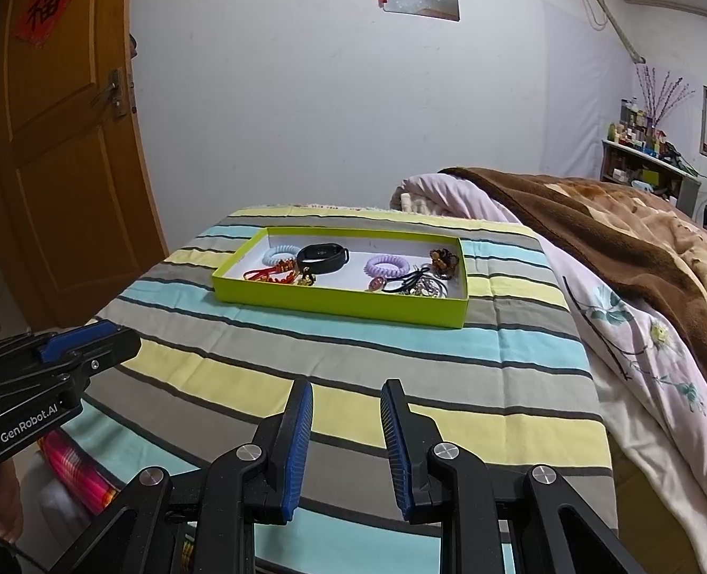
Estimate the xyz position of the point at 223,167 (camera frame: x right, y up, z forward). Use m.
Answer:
(-0.569, 0.539, 1.298)

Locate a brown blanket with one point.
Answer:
(638, 239)

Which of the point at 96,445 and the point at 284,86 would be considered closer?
the point at 96,445

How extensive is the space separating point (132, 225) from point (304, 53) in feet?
3.223

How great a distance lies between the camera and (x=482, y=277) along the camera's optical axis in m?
0.388

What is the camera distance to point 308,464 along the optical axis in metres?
0.194

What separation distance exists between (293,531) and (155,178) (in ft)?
5.001

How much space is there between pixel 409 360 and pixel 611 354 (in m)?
0.342

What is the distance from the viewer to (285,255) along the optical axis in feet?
1.497

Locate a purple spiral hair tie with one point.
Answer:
(387, 266)

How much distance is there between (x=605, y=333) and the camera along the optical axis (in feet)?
1.217

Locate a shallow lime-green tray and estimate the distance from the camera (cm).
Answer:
[341,305], 32.5 cm

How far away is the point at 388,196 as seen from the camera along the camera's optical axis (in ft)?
5.112

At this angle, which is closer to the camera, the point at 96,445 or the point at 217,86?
the point at 96,445

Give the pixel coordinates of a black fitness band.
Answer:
[323, 257]

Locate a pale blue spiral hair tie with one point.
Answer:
[276,256]

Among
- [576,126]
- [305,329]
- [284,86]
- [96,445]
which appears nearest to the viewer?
[96,445]

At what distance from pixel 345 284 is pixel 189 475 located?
32.0 centimetres

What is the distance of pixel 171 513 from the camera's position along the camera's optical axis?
0.056 metres

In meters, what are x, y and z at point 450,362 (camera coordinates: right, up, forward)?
(0.085, -0.065, 0.272)

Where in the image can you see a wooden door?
[60,165]

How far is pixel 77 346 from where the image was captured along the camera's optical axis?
0.414 feet

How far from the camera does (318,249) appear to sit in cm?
43.4
